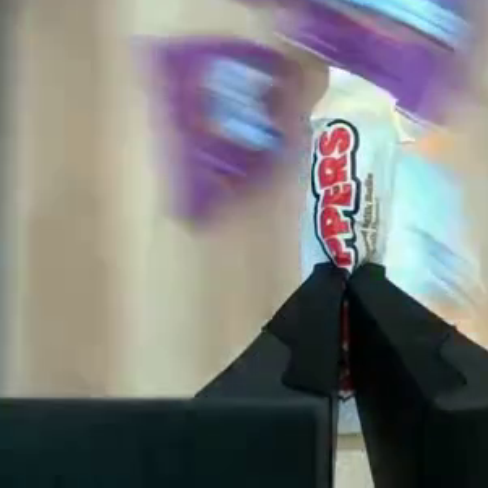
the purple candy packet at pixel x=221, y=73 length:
6.8 centimeters
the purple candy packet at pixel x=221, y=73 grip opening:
4.8 centimeters
